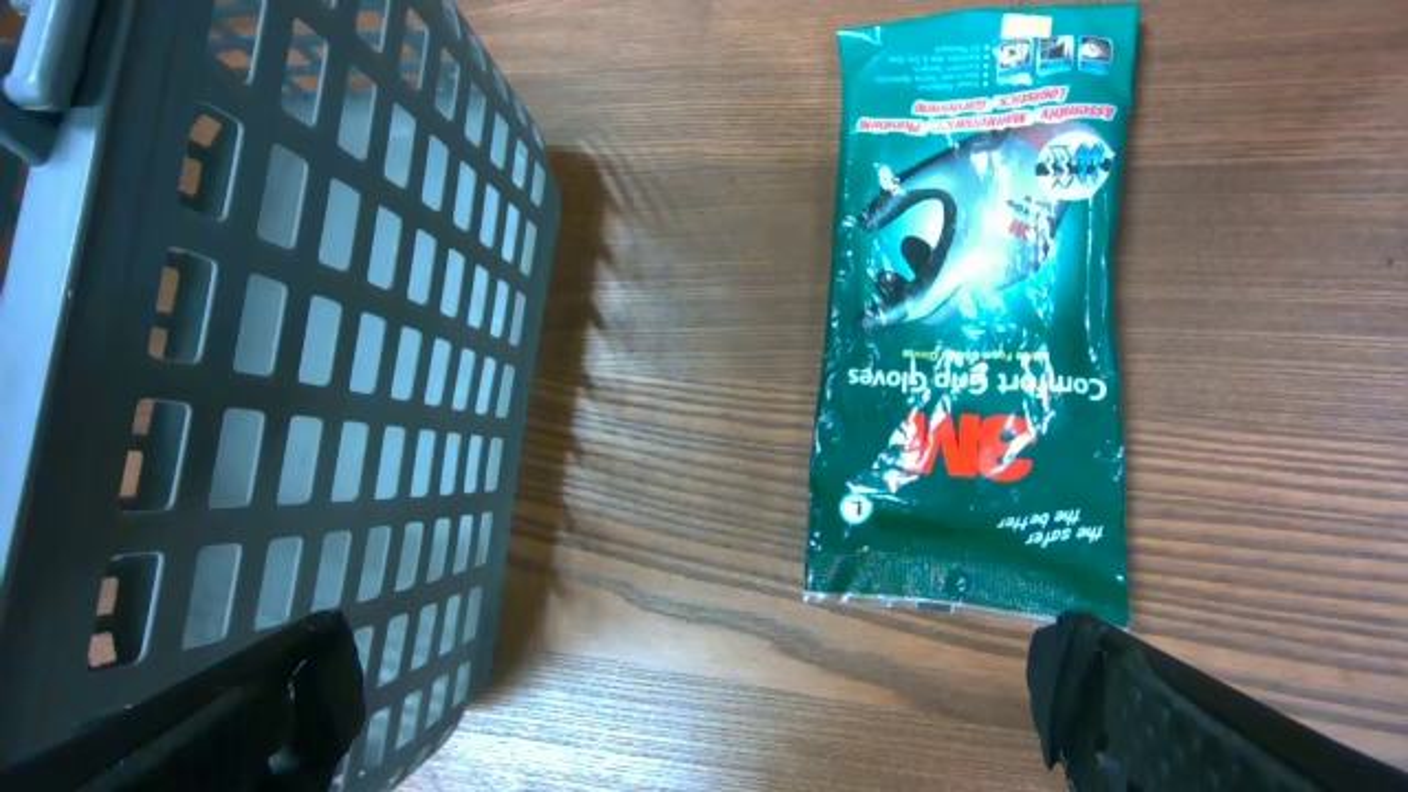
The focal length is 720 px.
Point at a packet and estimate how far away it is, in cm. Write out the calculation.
Pixel: (971, 436)
Opposite edges: (829, 311), (1111, 315)
Span in the image = √((1111 − 829)² + (315 − 311)²) = 282 px
True span ≈ 12.8 cm
Distance = focal length × true span / span in the image = 720 × 12.8 / 282 = 32.7 cm
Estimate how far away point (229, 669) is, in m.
0.074
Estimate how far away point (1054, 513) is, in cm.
31.9
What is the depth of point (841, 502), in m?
0.346
